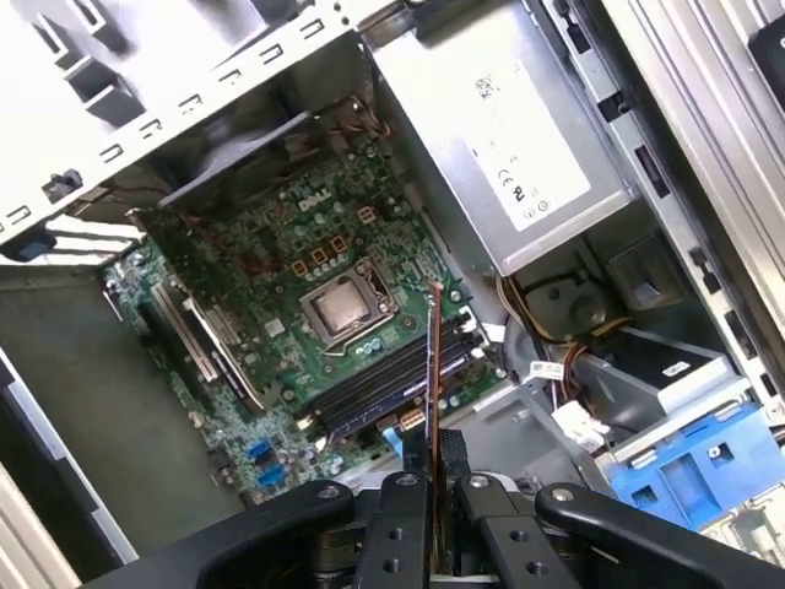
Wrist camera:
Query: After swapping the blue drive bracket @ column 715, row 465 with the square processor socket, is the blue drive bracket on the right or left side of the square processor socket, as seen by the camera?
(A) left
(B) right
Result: (A) left
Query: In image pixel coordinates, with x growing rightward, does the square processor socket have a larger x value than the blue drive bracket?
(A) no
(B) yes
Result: (A) no
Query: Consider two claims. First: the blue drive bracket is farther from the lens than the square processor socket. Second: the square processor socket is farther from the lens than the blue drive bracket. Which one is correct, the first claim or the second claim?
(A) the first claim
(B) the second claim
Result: (B) the second claim
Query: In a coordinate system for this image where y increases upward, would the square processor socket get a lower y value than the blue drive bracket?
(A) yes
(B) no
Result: (B) no
